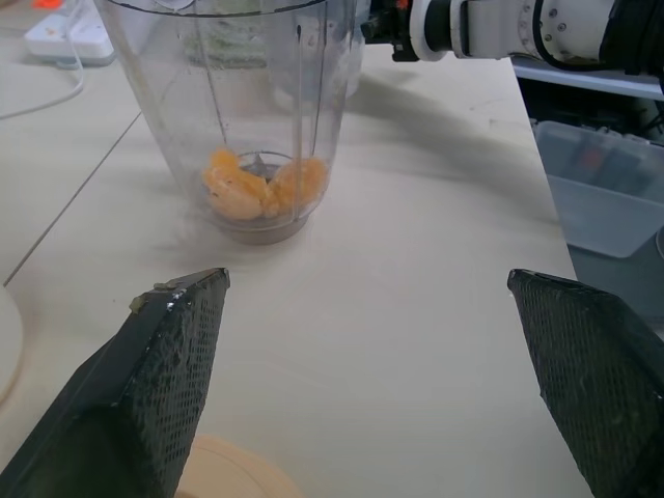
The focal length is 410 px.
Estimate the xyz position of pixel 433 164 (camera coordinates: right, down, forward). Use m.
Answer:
(0.089, -0.072, 0.351)

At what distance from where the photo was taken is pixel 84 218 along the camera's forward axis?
301 mm

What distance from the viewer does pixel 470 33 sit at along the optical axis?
0.343 meters

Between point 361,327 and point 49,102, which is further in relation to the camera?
point 49,102

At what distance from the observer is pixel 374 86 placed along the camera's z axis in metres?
0.437

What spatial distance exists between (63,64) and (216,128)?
0.366 meters

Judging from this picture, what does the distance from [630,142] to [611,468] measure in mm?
1315

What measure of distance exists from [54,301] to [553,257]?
0.332m

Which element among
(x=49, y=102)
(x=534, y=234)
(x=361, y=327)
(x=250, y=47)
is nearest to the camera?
(x=250, y=47)

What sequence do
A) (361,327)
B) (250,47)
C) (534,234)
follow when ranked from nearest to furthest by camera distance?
(250,47) < (361,327) < (534,234)

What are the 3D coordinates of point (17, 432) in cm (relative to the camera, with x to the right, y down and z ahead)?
(-15.7, 9.3, 20.3)

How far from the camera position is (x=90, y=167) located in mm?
337

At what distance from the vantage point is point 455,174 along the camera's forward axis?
0.343 meters

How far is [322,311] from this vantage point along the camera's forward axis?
0.825 feet

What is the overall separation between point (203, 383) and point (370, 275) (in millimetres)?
195

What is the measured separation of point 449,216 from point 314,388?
167 mm

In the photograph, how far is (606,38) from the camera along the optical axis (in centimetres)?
27.6

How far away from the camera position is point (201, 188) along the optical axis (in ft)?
0.759

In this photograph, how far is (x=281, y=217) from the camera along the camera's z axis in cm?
26.6

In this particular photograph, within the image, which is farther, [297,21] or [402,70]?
[402,70]

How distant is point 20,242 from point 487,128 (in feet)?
1.317

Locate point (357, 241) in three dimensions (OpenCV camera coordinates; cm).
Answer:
(2.0, -0.5, 29.0)
